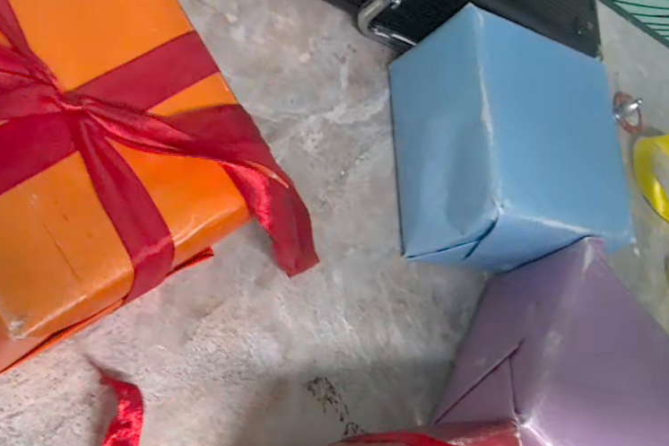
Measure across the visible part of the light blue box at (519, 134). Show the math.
Real size: about 14.8 cm
Opposite edges: (396, 146), (616, 126)
Size in pixels = sqrt((616 - 396)^2 + (146 - 126)^2) = 221 px
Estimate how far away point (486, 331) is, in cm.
38.6
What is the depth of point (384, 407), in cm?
36.6
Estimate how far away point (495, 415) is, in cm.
32.6
